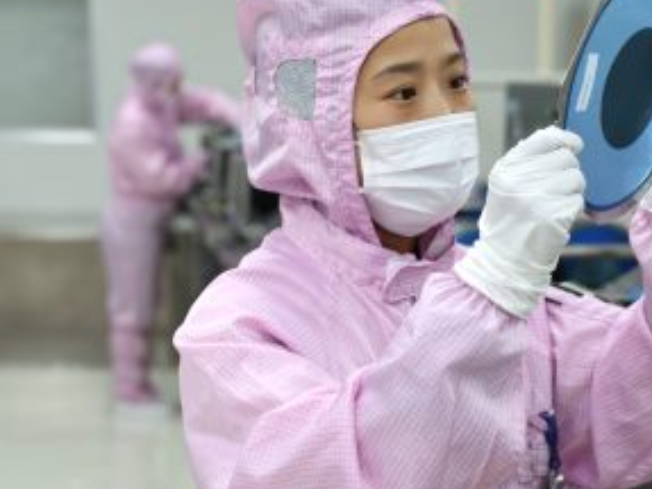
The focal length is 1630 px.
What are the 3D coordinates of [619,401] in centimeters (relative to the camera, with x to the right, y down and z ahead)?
(28, 15, 159)

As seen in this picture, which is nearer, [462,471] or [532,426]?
[462,471]

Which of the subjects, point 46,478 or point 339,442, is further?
point 46,478

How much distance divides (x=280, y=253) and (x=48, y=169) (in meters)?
6.25

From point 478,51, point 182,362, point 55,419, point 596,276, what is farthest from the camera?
point 478,51

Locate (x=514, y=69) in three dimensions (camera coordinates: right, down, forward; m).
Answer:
(0.92, -0.86, 7.97)

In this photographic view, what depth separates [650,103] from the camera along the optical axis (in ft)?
4.84

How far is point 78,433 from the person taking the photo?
20.9 feet

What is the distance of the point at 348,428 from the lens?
132 centimetres

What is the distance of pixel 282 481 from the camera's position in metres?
1.34

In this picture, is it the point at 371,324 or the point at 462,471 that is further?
the point at 371,324

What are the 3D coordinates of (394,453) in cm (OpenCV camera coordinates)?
(5, 17, 130)

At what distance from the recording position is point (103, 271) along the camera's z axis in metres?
7.41

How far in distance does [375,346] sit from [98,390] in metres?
5.76

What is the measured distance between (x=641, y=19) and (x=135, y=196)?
5.30 metres

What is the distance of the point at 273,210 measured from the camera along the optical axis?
5098 millimetres

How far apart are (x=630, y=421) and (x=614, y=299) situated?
3.08 feet

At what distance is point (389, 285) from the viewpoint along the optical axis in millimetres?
1557

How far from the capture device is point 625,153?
150 centimetres

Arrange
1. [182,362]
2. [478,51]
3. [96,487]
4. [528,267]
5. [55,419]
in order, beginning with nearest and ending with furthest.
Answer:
[528,267] → [182,362] → [96,487] → [55,419] → [478,51]

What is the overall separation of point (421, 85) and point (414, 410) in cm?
39

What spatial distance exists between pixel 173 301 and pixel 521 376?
20.2 ft

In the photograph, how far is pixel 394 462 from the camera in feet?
4.27
